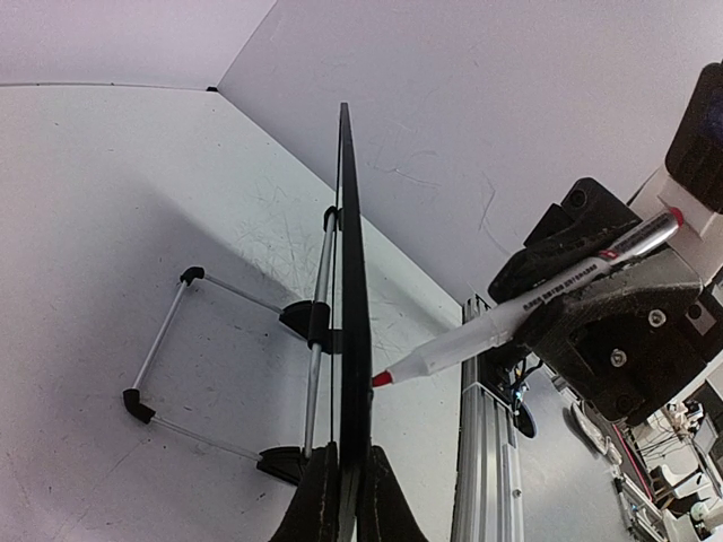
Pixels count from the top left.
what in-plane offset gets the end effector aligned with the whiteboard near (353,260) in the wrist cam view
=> 0.000m left; 0.046m up
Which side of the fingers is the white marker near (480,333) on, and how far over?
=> 0.032m right
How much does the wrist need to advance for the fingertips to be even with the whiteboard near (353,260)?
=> 0.025m
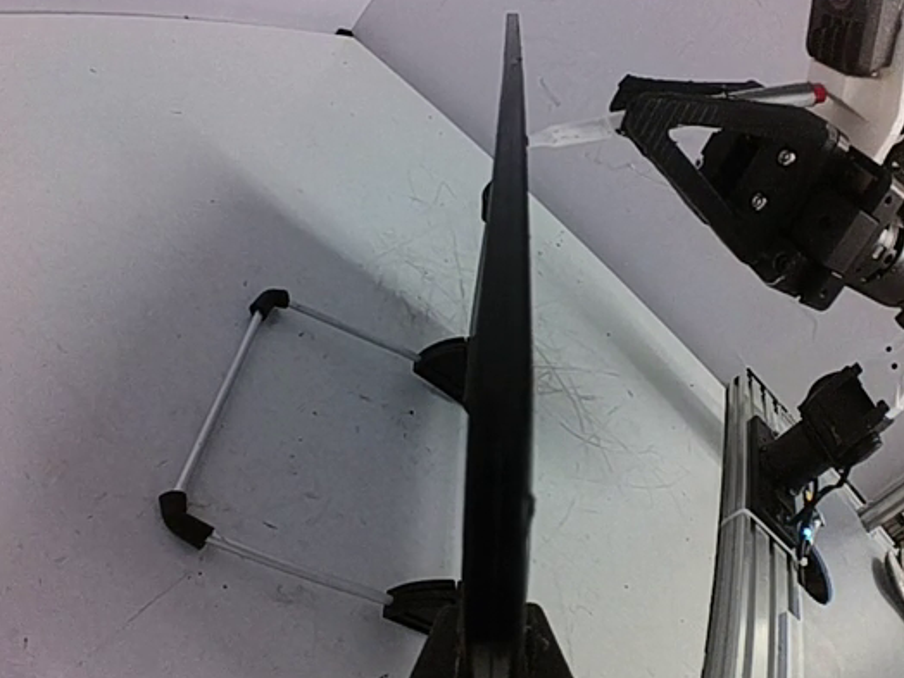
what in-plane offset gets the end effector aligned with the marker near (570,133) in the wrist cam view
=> 0.026m right; 0.062m up
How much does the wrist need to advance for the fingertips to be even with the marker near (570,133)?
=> 0.155m
